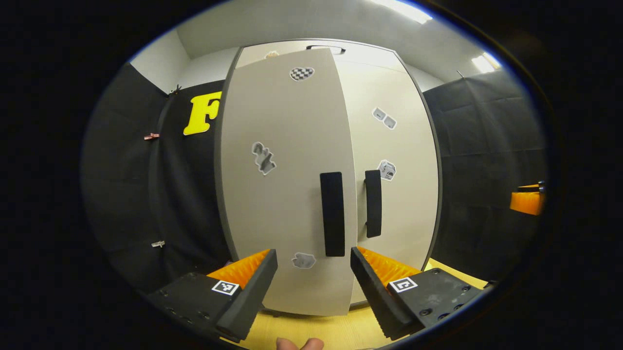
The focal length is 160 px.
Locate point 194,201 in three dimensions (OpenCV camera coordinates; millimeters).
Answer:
(-602, 144, 634)

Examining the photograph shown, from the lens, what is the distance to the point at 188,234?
1.978 feet

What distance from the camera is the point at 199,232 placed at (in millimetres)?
621

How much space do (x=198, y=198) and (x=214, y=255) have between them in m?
0.37

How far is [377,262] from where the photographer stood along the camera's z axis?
0.10 metres

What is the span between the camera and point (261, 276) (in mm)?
90

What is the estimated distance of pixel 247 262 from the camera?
10.3 cm

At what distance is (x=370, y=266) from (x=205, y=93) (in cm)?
114.0

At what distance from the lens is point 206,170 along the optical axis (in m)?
0.66

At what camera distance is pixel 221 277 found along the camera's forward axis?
0.07 meters

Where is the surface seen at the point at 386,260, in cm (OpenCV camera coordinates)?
(6.1, 7.7, 9.8)

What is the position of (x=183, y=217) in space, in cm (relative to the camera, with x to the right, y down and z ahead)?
(-69.1, 25.0, 60.7)

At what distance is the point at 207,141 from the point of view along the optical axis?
67.0 centimetres

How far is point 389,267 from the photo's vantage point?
0.09 metres
